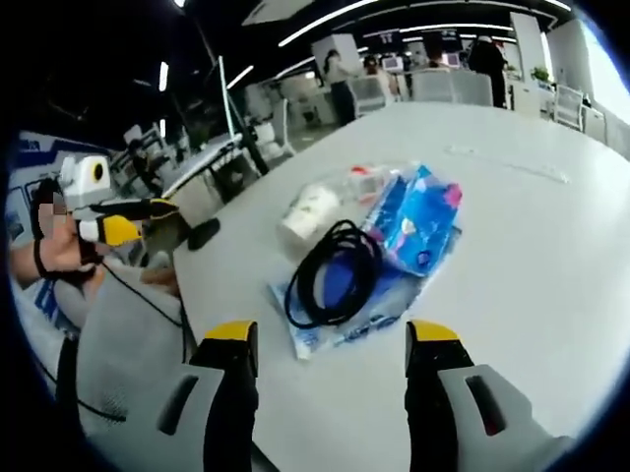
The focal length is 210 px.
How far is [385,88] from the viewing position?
77.13 inches

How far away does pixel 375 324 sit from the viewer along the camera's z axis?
6.94 inches

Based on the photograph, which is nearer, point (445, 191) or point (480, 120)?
point (445, 191)

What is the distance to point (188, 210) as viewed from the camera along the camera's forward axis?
157.4 cm

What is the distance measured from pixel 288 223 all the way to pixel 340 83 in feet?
11.132

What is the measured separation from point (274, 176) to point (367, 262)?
17.81 inches

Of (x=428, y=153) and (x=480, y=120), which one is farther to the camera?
(x=480, y=120)

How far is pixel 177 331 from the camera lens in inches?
9.40

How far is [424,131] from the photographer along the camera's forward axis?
49.5 centimetres

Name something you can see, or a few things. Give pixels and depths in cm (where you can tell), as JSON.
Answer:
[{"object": "black cable coil", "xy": [333, 272]}, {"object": "blue packet", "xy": [417, 221], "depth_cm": 22.0}, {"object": "paper cup", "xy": [307, 211], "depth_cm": 27.2}]

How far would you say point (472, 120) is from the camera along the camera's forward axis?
0.485 metres

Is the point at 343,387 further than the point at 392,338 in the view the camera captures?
No

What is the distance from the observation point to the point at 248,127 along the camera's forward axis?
0.610 metres

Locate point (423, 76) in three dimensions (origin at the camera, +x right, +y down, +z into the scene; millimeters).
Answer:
(504, -785, 751)

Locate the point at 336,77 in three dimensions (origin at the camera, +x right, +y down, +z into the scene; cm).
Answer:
(19.6, -254.5, 276.9)

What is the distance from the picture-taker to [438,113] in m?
0.605

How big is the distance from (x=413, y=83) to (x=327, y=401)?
1.220 m

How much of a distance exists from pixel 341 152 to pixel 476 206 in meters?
0.384
